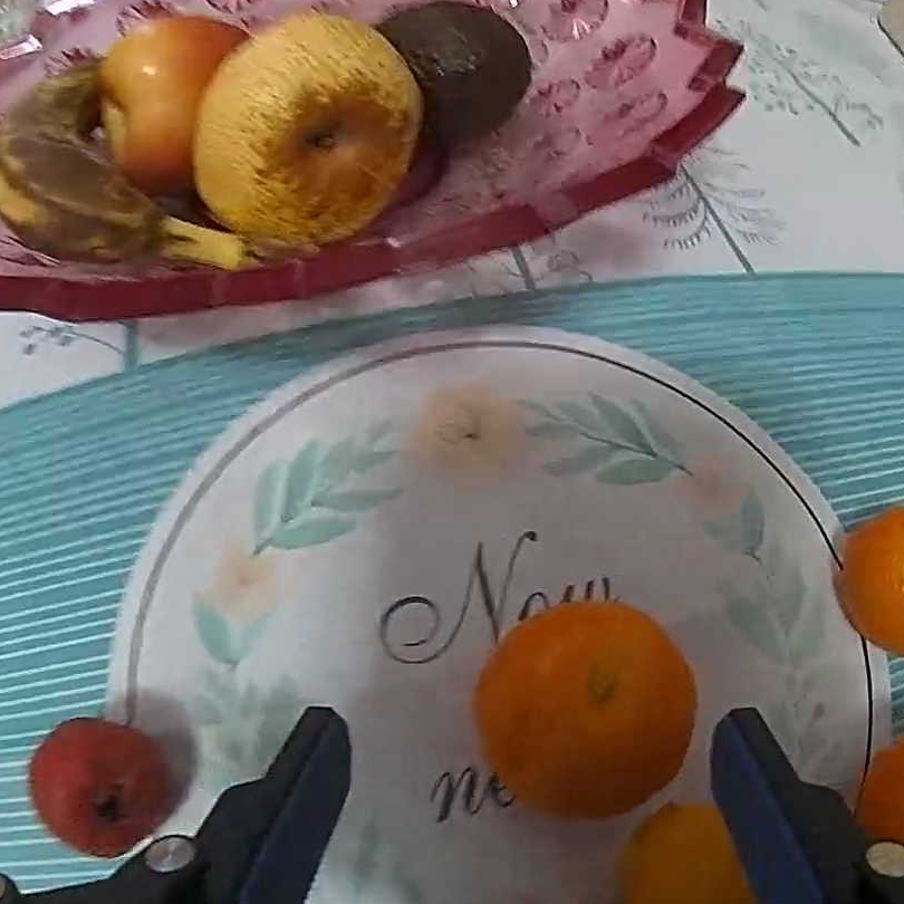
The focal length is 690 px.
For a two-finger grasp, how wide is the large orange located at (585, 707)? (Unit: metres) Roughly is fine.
0.04 m
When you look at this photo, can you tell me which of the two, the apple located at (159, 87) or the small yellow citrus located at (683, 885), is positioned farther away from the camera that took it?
The apple
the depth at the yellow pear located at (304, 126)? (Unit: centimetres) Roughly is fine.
14 cm
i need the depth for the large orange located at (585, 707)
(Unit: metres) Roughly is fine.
0.13 m
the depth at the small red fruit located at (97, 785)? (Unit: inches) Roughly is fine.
5 in
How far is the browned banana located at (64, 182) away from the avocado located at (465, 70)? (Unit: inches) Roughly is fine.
5 in
